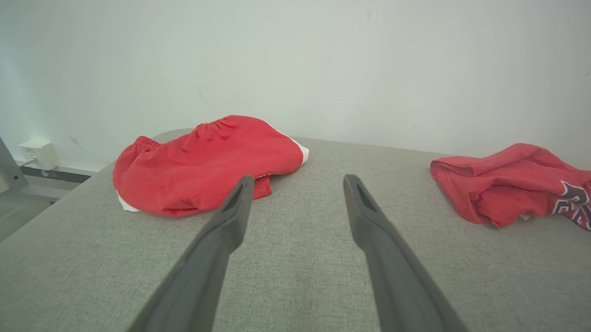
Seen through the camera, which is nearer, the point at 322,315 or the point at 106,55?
the point at 322,315

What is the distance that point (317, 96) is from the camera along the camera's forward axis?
0.578 metres

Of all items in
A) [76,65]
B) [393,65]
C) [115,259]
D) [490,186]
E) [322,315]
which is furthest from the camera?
[76,65]

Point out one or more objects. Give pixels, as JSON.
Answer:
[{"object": "white wall box", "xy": [39, 154]}]

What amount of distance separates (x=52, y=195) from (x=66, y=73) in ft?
1.190

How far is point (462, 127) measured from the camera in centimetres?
58.8

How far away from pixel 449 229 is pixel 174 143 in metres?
0.372

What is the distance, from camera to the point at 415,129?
23.64 inches

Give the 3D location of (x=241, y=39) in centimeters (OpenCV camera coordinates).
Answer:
(-13.5, -32.7, 52.8)

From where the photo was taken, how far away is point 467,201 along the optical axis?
0.855 ft

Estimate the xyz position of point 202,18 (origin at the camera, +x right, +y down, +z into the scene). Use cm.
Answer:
(-22.3, -37.1, 51.3)

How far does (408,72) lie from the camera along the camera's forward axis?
534 mm

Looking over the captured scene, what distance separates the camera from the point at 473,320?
171 mm

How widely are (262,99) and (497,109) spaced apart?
2.005 ft

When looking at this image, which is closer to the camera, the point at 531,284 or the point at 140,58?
the point at 531,284

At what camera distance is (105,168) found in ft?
1.116

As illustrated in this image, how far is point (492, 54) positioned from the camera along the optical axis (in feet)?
1.640

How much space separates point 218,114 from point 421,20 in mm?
541
